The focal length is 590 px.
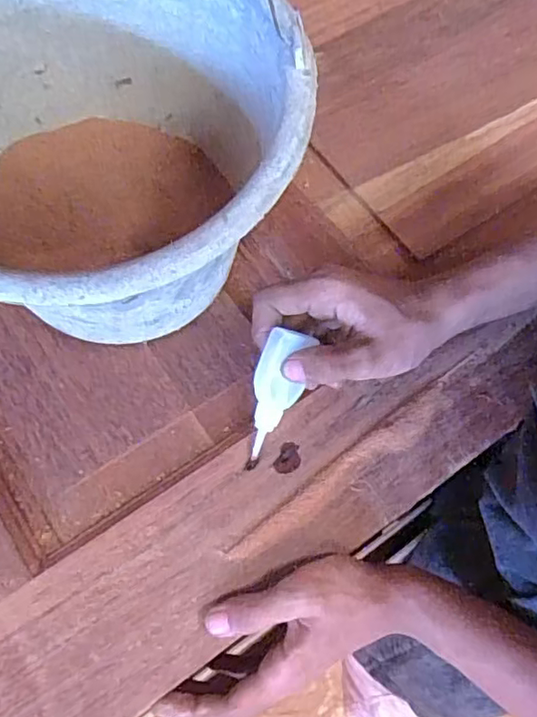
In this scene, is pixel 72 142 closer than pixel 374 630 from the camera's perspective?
No

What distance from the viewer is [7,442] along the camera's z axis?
15.62 inches

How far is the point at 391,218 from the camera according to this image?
47.7cm

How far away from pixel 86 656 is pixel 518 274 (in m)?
0.347

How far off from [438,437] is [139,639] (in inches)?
8.91

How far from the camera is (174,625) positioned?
13.34 inches

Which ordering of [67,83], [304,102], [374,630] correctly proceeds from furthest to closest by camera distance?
[67,83] > [374,630] > [304,102]

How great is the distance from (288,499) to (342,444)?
0.171ft

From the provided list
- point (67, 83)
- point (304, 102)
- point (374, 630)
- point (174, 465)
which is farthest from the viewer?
point (67, 83)

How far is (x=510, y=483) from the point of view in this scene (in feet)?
1.203

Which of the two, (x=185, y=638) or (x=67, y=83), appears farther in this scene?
(x=67, y=83)

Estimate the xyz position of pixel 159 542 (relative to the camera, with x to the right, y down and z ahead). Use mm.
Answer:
(-67, 115, 360)

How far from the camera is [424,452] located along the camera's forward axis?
38.7 cm

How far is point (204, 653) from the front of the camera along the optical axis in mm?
332

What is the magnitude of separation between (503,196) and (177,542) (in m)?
0.370

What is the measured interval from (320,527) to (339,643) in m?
0.067

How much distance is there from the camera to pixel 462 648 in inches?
13.08

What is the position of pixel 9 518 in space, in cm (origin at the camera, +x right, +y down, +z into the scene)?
(-16.3, 10.3, 37.0)

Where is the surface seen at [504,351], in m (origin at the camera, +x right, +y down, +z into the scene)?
(0.168, -0.003, 0.415)

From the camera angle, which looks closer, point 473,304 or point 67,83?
point 473,304

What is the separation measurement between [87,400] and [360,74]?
375 mm

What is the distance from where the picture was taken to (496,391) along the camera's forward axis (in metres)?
0.403

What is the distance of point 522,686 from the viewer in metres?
0.320
